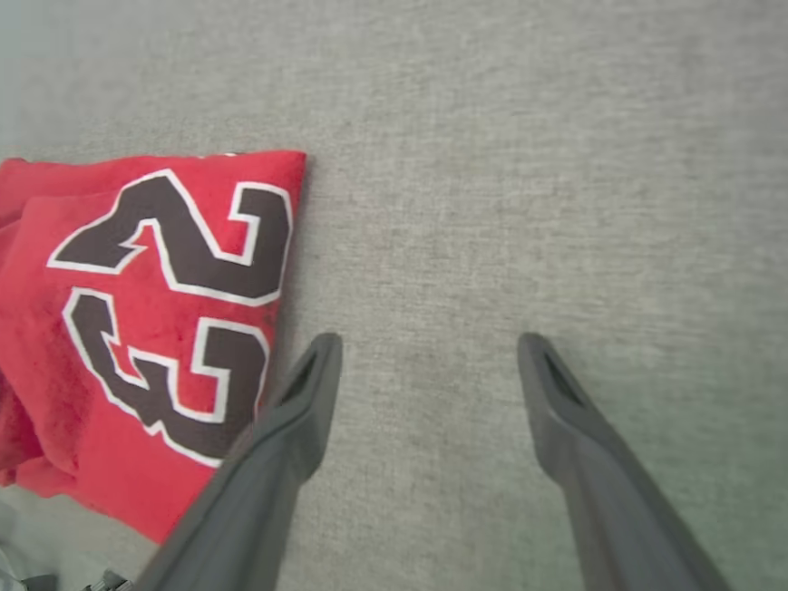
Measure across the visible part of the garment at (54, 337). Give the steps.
Physical size ≈ 13.9 cm
Endpoints: (27, 488), (85, 166)
Size in pixels = √((85 - 27)² + (488 - 166)²) = 327 px
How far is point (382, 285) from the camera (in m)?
0.136
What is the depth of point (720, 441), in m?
0.098
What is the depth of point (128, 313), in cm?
13.2
